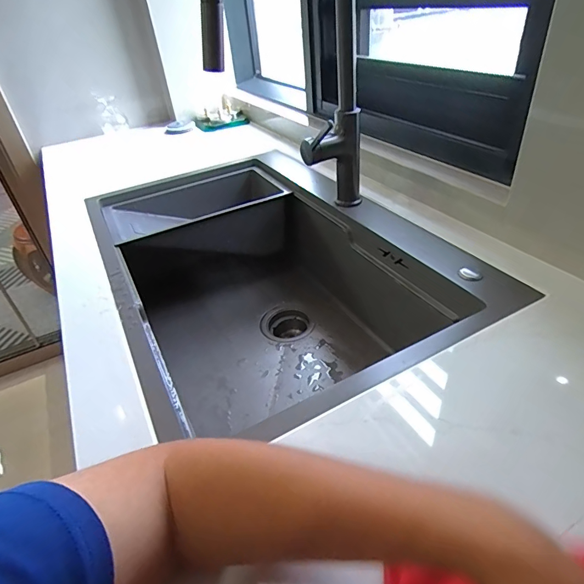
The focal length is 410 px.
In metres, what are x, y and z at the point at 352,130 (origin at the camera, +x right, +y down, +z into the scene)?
(0.101, -0.269, 0.674)

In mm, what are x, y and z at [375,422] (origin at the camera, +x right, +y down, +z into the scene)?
(77, 121, 375)

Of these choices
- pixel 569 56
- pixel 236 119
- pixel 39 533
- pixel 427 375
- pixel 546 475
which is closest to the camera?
pixel 39 533

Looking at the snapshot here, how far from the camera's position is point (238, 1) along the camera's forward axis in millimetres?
1323

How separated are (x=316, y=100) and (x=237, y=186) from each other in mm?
298

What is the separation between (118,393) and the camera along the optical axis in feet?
1.54

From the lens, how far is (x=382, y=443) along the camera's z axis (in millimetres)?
358

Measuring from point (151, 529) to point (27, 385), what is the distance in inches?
74.32

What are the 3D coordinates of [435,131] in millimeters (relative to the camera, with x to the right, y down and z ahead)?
(233, -261, 659)

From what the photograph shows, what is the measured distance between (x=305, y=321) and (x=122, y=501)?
669 millimetres

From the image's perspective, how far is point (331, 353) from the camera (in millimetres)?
766

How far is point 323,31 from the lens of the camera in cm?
93.9

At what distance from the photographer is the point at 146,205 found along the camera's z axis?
926 millimetres

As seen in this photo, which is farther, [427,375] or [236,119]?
[236,119]

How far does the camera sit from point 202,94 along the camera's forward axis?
4.579 ft

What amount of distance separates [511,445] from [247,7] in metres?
1.51

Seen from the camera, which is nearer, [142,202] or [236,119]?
[142,202]

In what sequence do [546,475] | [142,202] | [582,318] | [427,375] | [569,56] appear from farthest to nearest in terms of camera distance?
[142,202], [569,56], [582,318], [427,375], [546,475]

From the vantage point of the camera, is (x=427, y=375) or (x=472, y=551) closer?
(x=472, y=551)

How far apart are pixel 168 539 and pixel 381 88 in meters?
0.66

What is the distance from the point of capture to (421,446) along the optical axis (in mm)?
351

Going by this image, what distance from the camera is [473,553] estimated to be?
7.78 inches

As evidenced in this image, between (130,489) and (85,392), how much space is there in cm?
24.4
